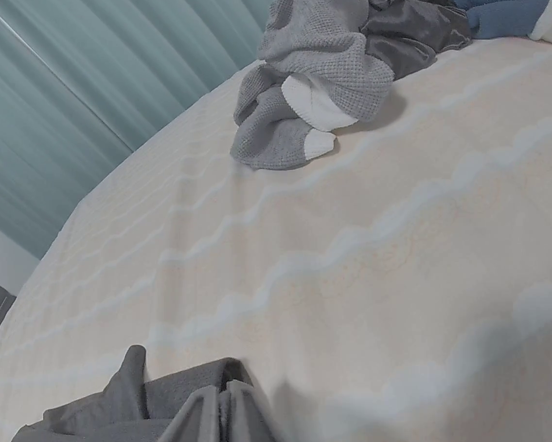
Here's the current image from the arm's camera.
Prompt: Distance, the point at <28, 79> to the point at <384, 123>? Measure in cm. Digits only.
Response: 183.2

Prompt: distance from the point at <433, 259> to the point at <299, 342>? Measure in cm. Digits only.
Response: 7.1

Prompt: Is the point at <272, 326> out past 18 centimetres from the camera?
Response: No

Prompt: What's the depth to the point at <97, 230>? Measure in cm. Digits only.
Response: 44.6

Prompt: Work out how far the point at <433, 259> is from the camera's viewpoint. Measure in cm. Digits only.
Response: 10.7

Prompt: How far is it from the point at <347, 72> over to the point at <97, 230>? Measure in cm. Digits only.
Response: 51.9

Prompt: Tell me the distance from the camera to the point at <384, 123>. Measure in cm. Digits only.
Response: 19.9

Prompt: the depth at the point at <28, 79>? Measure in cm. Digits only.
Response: 93.7

